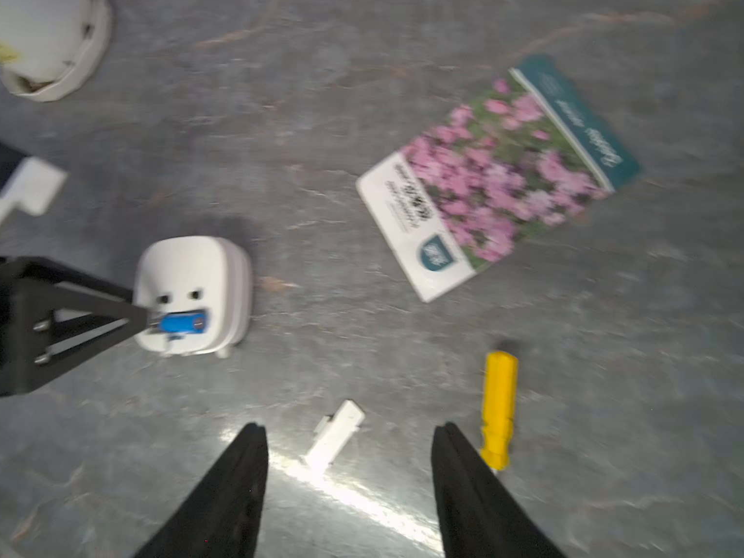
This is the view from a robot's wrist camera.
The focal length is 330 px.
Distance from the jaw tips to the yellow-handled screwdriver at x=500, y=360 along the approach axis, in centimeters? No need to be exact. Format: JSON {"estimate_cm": 10}
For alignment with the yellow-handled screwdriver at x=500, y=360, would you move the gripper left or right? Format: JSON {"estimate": "right"}
